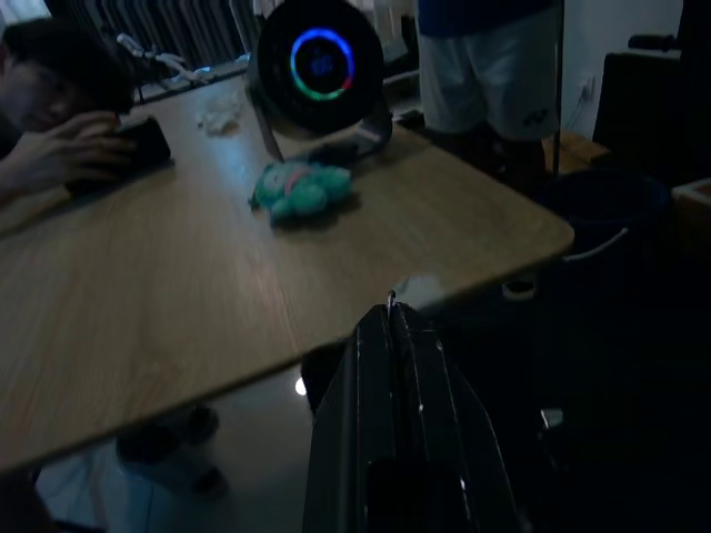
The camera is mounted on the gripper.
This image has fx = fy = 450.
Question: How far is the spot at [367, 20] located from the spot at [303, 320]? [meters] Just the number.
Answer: 0.337

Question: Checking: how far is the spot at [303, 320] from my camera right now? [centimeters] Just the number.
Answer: 31.3

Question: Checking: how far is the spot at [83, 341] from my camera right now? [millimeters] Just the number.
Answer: 354

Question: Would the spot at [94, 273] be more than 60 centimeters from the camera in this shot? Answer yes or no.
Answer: no

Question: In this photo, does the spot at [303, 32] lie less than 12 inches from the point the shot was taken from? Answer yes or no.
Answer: no

